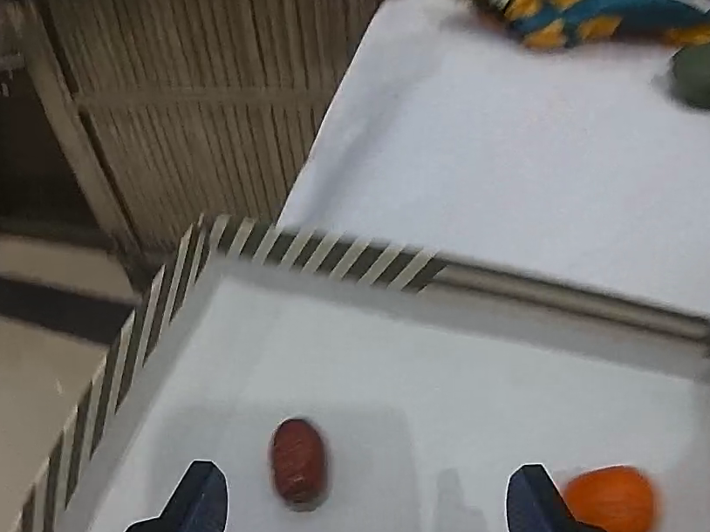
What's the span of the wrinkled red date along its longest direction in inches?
1 in

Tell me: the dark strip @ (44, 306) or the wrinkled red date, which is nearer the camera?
the wrinkled red date

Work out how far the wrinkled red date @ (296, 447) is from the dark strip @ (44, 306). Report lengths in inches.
57 in

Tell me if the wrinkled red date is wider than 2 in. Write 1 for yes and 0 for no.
0

